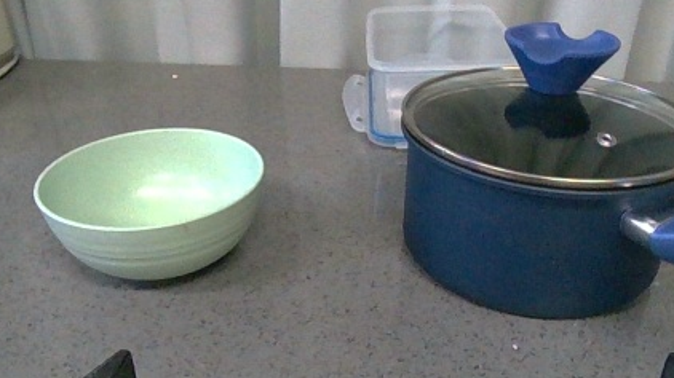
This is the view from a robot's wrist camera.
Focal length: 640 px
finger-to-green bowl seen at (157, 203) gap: 0.355 meters
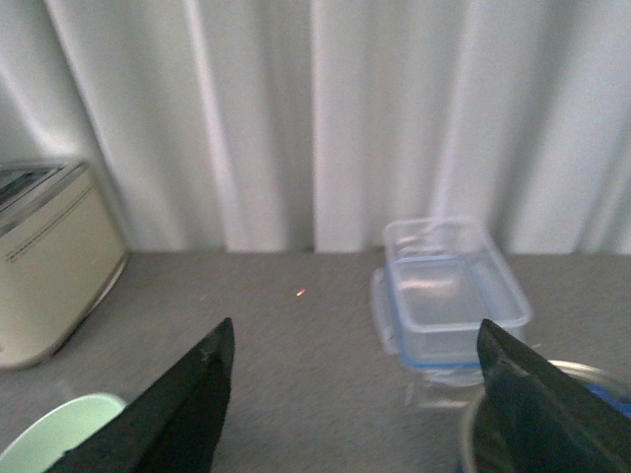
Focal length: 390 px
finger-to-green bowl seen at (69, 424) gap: 0.356 meters
